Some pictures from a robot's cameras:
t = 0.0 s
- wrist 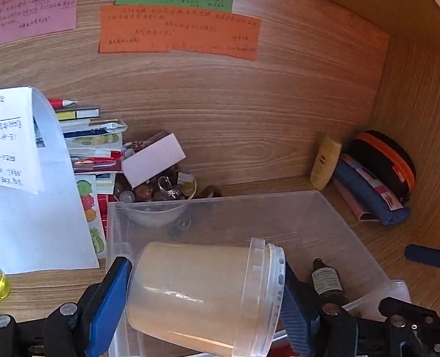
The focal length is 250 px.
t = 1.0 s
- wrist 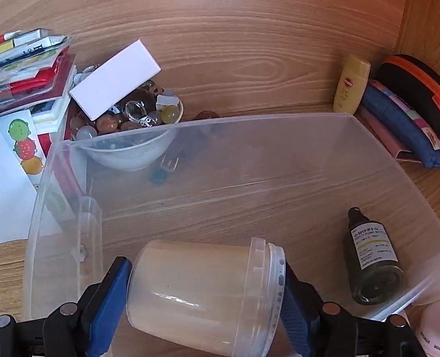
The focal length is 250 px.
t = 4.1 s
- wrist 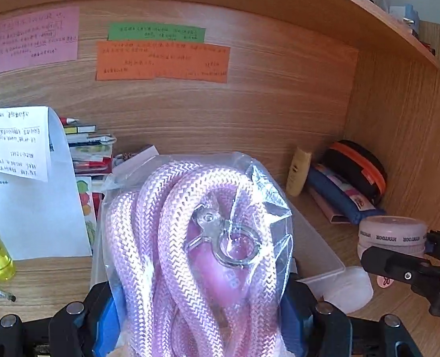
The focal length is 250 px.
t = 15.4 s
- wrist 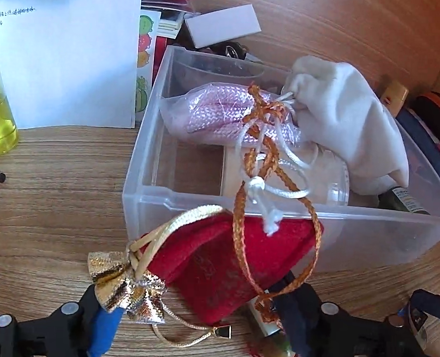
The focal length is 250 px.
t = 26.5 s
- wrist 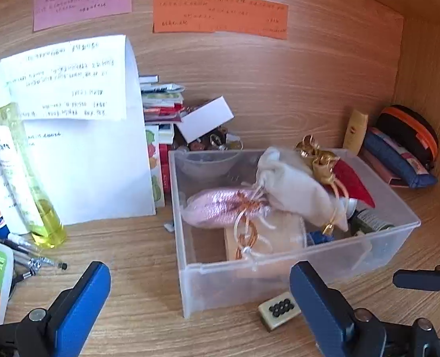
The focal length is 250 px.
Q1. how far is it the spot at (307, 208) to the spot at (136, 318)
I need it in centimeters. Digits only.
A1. 18

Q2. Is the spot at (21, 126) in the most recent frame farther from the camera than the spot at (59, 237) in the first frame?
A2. No

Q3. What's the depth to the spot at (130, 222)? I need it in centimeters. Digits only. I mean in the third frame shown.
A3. 9

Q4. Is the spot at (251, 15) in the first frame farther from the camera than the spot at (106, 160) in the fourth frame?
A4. Yes

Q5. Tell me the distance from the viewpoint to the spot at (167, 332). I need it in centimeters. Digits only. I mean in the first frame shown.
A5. 9

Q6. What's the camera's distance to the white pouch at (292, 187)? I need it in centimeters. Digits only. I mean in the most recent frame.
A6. 19

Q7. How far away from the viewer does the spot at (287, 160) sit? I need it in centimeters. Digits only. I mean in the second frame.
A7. 22

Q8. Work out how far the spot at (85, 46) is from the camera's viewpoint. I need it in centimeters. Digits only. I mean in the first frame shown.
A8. 23

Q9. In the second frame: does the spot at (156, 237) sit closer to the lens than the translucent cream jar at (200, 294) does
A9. No

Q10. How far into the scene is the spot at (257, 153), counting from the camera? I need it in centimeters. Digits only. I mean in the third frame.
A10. 48

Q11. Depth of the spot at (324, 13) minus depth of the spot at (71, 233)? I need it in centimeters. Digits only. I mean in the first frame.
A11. 10

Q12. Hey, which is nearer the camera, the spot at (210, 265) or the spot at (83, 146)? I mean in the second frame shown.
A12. spot at (210, 265)

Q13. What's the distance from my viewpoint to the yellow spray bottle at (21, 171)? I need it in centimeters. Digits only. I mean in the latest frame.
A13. 18

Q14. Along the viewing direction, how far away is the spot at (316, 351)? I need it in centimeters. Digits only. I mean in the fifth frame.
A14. 16

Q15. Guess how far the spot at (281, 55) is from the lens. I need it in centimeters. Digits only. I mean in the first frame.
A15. 33

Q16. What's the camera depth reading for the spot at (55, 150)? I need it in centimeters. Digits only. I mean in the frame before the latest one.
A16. 18

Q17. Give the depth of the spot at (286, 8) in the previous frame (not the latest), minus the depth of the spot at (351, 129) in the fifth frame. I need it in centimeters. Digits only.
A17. -18

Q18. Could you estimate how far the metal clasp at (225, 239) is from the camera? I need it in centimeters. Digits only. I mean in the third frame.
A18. 9

